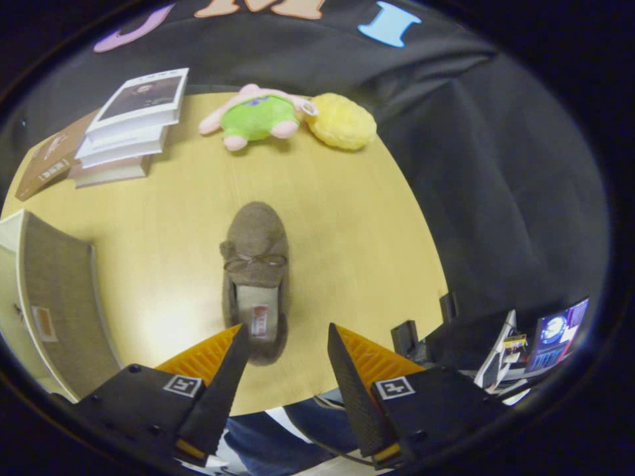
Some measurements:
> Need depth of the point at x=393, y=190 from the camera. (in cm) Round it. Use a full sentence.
The depth of the point at x=393, y=190 is 52 centimetres.
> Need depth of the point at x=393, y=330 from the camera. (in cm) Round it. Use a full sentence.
The depth of the point at x=393, y=330 is 36 centimetres.
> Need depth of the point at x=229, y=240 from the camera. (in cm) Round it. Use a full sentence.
The depth of the point at x=229, y=240 is 25 centimetres.
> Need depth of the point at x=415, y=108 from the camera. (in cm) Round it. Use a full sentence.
The depth of the point at x=415, y=108 is 72 centimetres.
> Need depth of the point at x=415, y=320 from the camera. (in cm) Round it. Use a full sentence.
The depth of the point at x=415, y=320 is 41 centimetres.
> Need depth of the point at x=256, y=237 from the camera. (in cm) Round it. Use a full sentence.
The depth of the point at x=256, y=237 is 25 centimetres.
